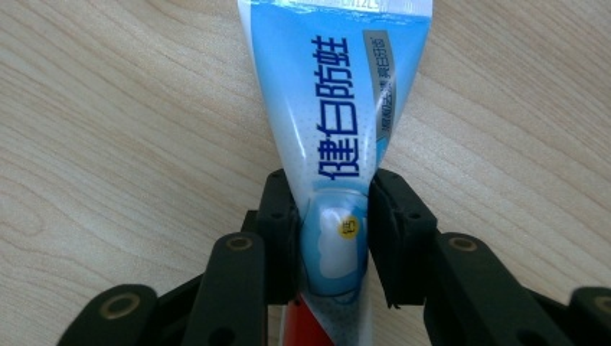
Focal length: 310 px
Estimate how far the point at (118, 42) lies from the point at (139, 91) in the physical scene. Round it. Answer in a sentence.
A straight line from the point at (139, 91) to the point at (118, 42) would be 2 cm long.

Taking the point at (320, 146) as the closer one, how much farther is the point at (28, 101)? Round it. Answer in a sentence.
The depth offset of the point at (28, 101) relative to the point at (320, 146) is 3 cm.

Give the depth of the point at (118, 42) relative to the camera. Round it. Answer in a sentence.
Relative to the camera, the point at (118, 42) sits at a depth of 11 cm.

